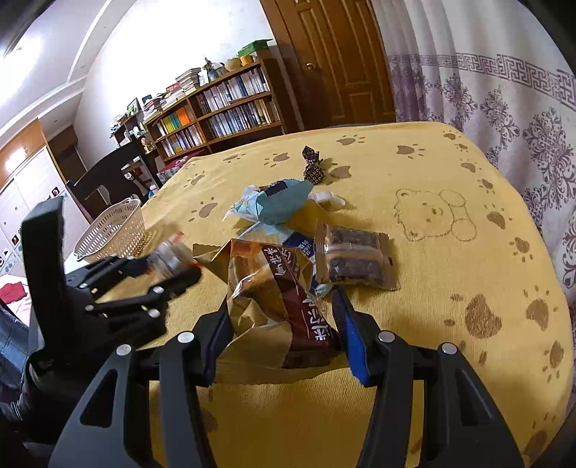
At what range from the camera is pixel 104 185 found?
0.686m

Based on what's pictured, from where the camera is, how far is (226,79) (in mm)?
1408

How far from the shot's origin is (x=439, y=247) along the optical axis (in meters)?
0.190

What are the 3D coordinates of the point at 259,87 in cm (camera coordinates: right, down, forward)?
(-20.7, -113.9, 140.3)

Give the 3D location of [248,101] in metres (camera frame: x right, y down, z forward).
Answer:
(-0.289, -1.054, 1.473)

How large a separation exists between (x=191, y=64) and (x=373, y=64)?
5.353 feet

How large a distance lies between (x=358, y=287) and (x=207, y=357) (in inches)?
6.19

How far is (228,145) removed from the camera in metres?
1.944

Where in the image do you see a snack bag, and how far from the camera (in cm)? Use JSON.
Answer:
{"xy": [274, 299], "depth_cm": 10.0}

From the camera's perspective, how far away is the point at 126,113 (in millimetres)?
2131

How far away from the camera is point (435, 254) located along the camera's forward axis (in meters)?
0.186

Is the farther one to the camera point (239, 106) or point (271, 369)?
point (239, 106)

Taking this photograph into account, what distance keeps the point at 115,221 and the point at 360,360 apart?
0.557 metres

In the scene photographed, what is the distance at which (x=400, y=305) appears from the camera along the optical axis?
0.166 meters

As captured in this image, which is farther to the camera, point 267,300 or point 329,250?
point 329,250

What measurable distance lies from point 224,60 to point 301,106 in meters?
0.823

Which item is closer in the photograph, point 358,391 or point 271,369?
point 271,369

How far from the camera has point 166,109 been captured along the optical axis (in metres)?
1.706

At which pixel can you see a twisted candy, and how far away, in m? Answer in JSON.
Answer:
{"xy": [312, 164], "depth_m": 0.336}
